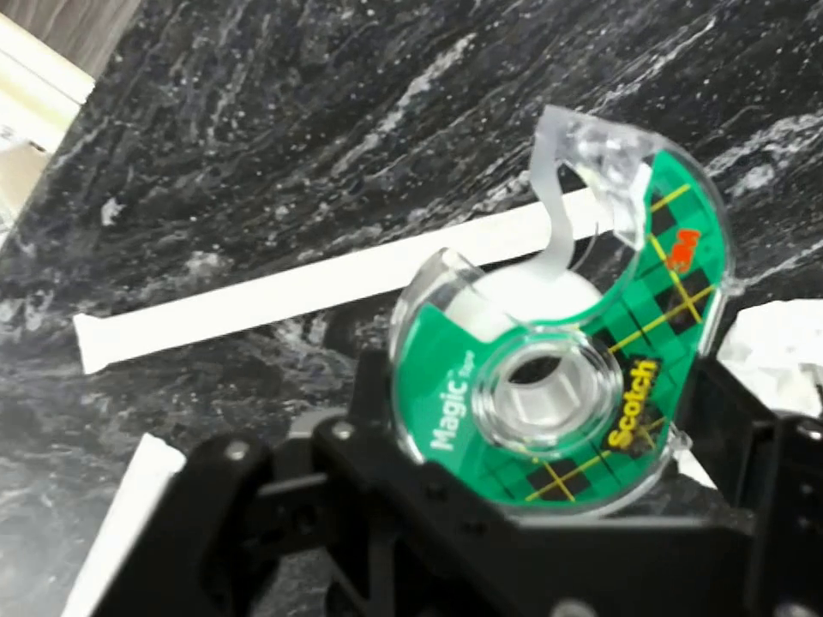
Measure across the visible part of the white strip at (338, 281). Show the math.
Physical size ≈ 19.6 cm
Opposite edges: (80, 345), (548, 230)
Size in pixels = √((548 − 80)² + (345 − 230)²) = 482 px
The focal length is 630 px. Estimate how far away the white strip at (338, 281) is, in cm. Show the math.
Depth = focal length × physical size / size in pixels = 630 × 19.6 / 482 = 25.6 cm
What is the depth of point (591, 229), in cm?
25.0
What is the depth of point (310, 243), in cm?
25.0
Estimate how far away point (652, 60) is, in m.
0.23
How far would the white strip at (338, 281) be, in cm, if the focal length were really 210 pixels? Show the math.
Depth = focal length × physical size / size in pixels = 210 × 19.6 / 482 = 8.5 cm
